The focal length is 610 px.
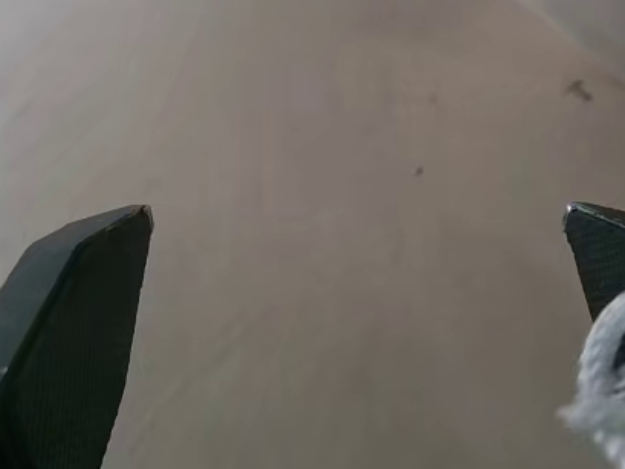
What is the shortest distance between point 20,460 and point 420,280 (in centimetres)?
9.1

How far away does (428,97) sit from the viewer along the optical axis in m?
0.17

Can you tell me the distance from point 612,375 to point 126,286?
0.221 feet

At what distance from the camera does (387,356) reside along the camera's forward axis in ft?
0.41

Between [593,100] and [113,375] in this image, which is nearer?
[113,375]

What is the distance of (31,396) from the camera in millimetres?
62

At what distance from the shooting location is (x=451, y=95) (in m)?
0.17

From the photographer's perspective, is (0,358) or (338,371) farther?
(338,371)

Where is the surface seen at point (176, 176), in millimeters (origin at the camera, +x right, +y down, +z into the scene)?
(-36, -15, 158)

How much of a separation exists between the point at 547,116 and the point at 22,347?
0.14 m

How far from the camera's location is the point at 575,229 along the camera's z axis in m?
0.10

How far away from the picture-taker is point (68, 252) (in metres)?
0.07

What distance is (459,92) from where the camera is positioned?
169 millimetres

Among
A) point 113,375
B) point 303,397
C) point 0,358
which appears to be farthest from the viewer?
point 303,397

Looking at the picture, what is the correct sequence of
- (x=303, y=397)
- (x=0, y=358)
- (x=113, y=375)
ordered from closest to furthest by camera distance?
1. (x=0, y=358)
2. (x=113, y=375)
3. (x=303, y=397)

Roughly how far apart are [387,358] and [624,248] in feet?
0.18

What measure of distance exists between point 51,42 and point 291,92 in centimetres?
9.2

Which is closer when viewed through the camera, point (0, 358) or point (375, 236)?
point (0, 358)

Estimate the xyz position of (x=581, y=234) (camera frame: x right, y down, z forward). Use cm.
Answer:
(4.2, 0.0, 9.6)

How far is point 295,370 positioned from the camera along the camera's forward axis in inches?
4.86

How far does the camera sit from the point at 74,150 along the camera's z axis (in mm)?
168

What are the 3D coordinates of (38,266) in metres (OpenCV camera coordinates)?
(-0.033, 0.004, 0.072)

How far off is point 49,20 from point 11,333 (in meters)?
0.18
